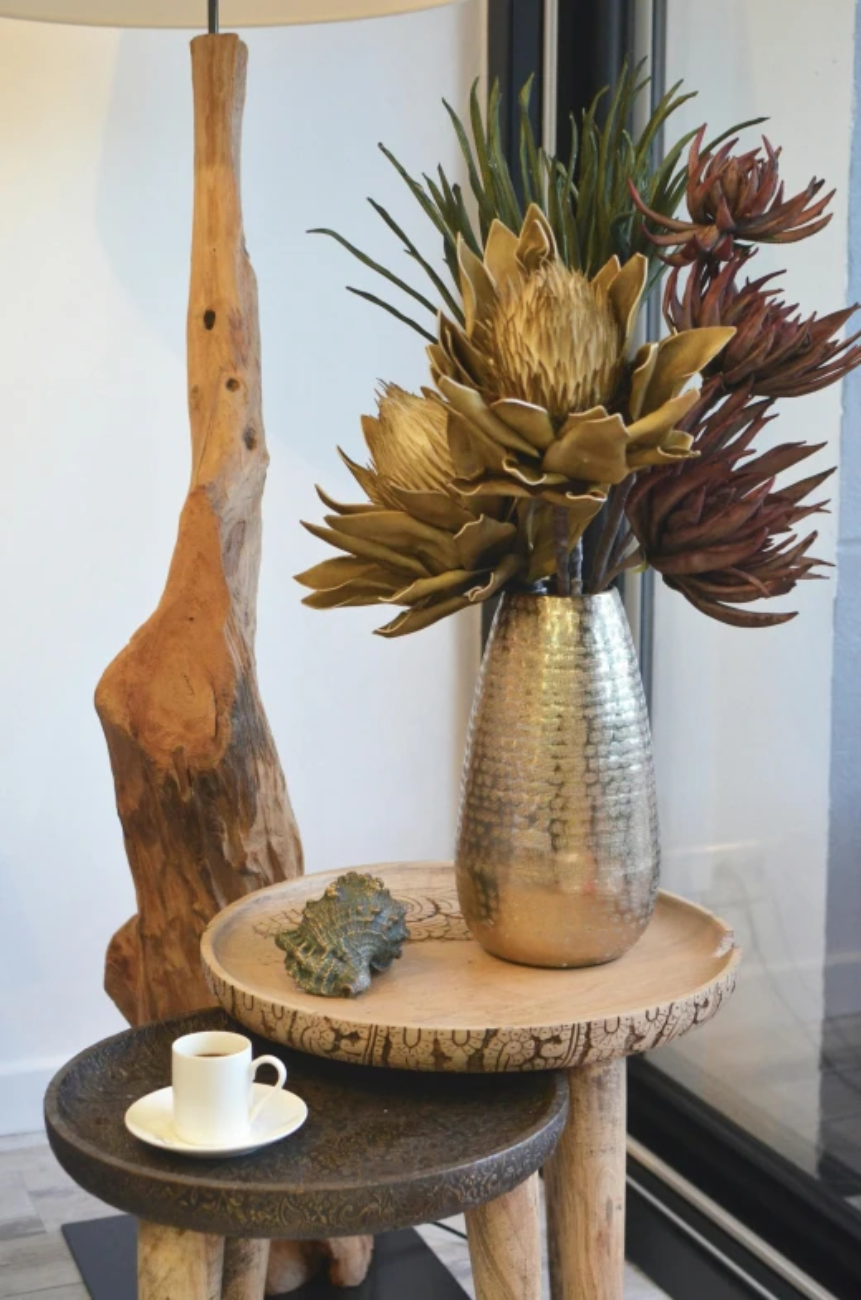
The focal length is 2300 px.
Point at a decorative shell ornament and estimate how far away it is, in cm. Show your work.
Position in the image: (345, 938)
Edge pixels: (297, 982), (389, 895)
Size in pixels = sqrt((389 - 297)**2 + (982 - 895)**2) = 127 px
Real size ~ 8.9 cm
Distance = focal length * real size / size in pixels = 2300 * 8.9 / 127 = 161.2 cm
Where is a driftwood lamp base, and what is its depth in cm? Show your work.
Position in the image: (206, 641)
Edge pixels: (226, 35), (235, 1297)
Size in pixels = sqrt((235 - 226)**2 + (1297 - 35)**2) = 1262 px
Real size ~ 103.6 cm
Distance = focal length * real size / size in pixels = 2300 * 103.6 / 1262 = 188.8 cm
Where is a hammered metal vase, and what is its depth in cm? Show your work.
Position in the image: (558, 787)
Edge pixels: (555, 966), (562, 598)
Size in pixels = sqrt((562 - 555)**2 + (966 - 598)**2) = 368 px
Real size ~ 25.4 cm
Distance = focal length * real size / size in pixels = 2300 * 25.4 / 368 = 158.8 cm
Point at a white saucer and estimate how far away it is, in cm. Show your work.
Position in the image: (260, 1135)
Edge pixels: (126, 1126), (307, 1117)
Size in pixels = sqrt((307 - 126)**2 + (1126 - 1117)**2) = 181 px
Real size ~ 11.6 cm
Distance = focal length * real size / size in pixels = 2300 * 11.6 / 181 = 147.4 cm
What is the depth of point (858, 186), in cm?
202.7
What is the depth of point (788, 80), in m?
2.125
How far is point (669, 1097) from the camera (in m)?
2.349
